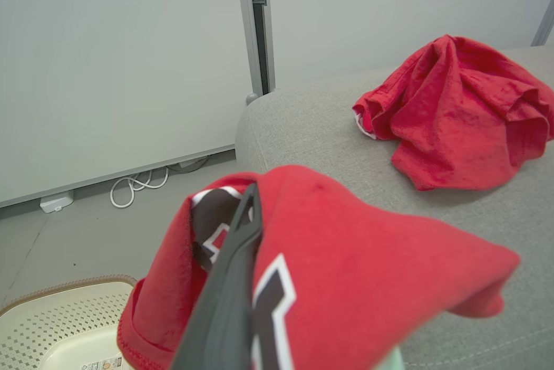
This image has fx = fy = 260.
The breadth of the lettered red garment at <473, 114> is about 14.4 centimetres.
The distance from the camera to the light-grey seat at <538, 216> is 22.2 centimetres.
The camera sees the lettered red garment at <473, 114> at a depth of 21.8 centimetres.
